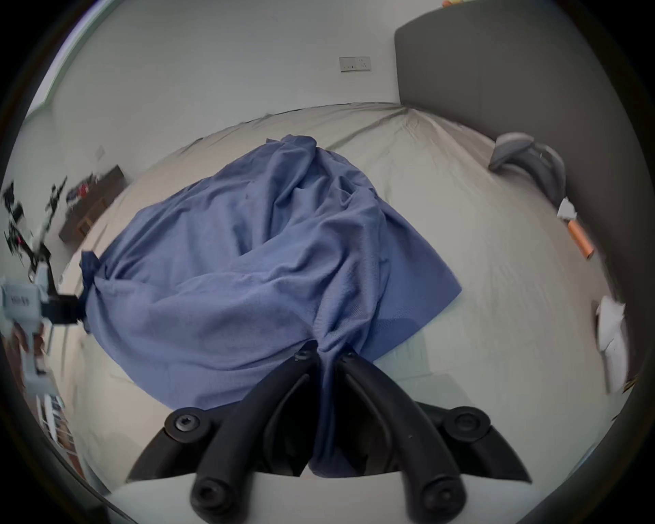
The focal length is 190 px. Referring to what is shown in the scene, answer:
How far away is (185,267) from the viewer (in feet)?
0.589

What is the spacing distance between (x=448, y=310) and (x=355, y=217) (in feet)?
0.333

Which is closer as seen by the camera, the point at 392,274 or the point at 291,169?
the point at 392,274

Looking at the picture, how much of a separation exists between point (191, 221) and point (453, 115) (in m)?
0.826

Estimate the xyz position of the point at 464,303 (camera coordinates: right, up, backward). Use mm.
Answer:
(106, -32, -124)

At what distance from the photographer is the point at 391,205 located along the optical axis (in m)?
0.203

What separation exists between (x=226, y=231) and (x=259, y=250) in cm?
7.1

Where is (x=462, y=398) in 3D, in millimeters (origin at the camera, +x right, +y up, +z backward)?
(87, -88, -84)

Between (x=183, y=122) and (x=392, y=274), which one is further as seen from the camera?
(x=183, y=122)

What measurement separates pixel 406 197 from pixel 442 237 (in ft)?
0.237

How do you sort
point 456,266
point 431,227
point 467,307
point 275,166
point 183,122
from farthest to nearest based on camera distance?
point 183,122
point 275,166
point 431,227
point 456,266
point 467,307

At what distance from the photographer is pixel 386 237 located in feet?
0.526

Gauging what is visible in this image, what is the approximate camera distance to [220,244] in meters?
0.189

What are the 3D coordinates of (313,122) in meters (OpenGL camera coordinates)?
(-0.048, 0.478, -0.548)

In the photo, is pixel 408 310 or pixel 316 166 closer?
pixel 408 310

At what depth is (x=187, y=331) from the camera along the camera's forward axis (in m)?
0.128

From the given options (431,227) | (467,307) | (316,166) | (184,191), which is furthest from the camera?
(184,191)

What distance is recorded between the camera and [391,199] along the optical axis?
0.209 metres

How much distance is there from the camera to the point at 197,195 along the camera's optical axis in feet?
0.850

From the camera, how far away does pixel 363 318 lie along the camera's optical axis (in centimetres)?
11.8

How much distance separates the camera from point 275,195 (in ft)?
0.682

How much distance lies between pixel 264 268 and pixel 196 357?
0.094m
